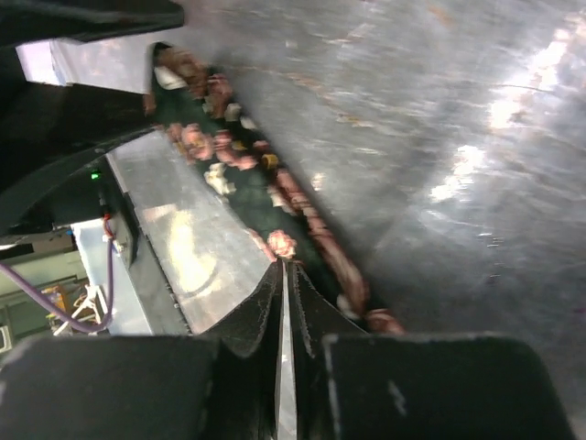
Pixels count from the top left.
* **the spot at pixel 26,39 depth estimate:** 0.125 m
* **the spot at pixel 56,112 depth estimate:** 0.180 m
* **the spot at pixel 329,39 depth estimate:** 0.115 m
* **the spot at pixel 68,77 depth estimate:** 0.512 m
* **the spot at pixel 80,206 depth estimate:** 0.394 m
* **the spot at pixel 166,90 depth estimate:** 0.167 m
